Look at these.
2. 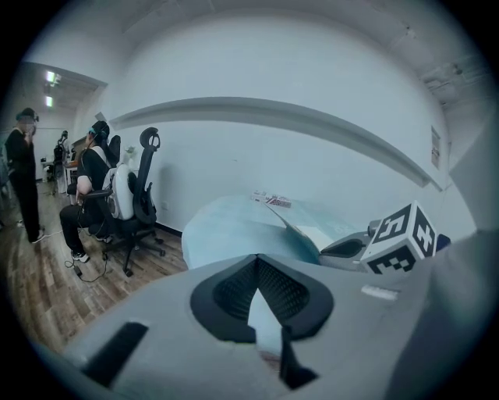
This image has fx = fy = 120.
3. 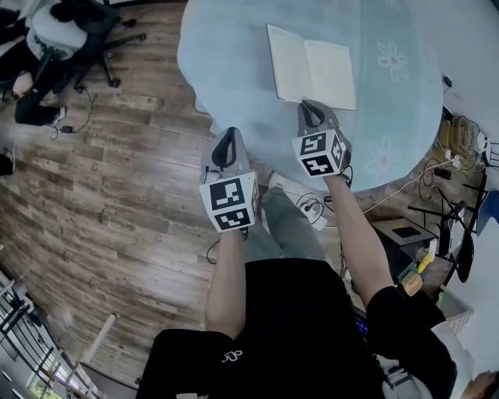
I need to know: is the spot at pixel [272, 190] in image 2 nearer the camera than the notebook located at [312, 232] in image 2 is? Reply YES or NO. NO
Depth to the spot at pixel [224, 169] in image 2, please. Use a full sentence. The distance between the lens and the spot at pixel [224, 169] in image 2 is 107.4 cm.
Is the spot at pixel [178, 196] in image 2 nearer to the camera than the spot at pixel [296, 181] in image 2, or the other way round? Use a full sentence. Checking the spot at pixel [296, 181] in image 2 against the spot at pixel [178, 196] in image 2, the one with less depth is the spot at pixel [296, 181] in image 2.
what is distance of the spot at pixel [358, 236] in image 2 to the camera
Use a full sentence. Measured from the camera, the spot at pixel [358, 236] in image 2 is 18.7 cm away.
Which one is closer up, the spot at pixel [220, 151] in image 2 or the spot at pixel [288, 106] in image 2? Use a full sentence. Of the spot at pixel [220, 151] in image 2 and the spot at pixel [288, 106] in image 2, nearest the camera position is the spot at pixel [288, 106] in image 2.
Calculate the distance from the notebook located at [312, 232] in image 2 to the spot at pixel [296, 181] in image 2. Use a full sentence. Taking depth into account, the notebook located at [312, 232] in image 2 and the spot at pixel [296, 181] in image 2 are 65.3 cm apart.
